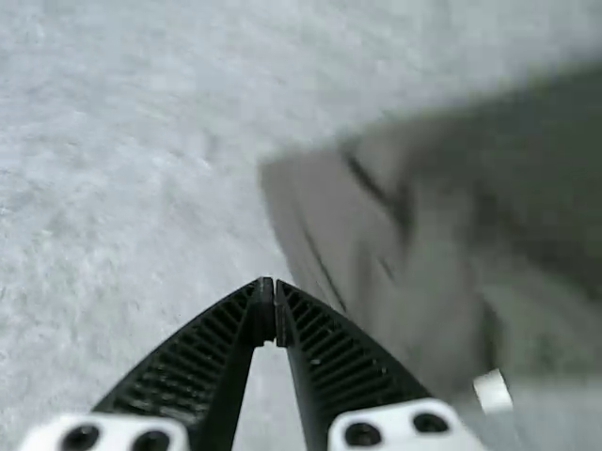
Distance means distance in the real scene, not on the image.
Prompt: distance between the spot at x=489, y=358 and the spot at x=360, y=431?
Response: 17.0 cm

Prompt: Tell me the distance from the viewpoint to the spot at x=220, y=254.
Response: 24.9 cm or so.

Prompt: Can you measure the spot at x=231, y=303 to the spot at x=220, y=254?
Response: Just about 13.6 cm.

